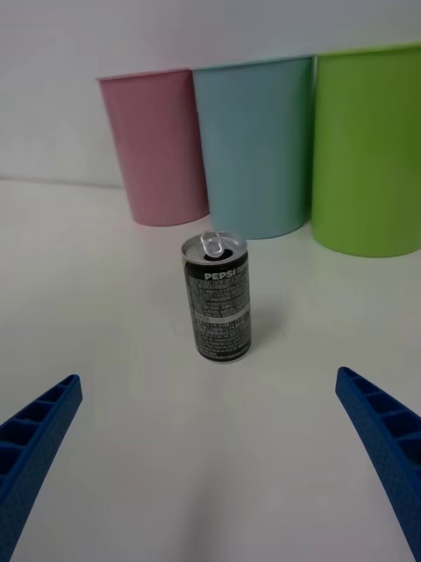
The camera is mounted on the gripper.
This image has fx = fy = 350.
Query: Tell me the width of the small dark aluminum can located at column 217, row 296 in the real world. (Unit: millimetres) Answer in JSON.
Result: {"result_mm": 50}
Query: Which is nearer to the camera, would you say: the small dark aluminum can located at column 217, row 296 or the pink bin located at column 156, row 147? Answer in JSON.
Result: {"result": "small dark aluminum can"}
Query: The light blue bin located at column 254, row 146 and the lime green bin located at column 368, row 149: which is further from the camera? Answer in JSON.
Result: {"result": "light blue bin"}
Query: Longest visible extent of the small dark aluminum can located at column 217, row 296 in millimetres? Answer in JSON.
Result: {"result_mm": 113}
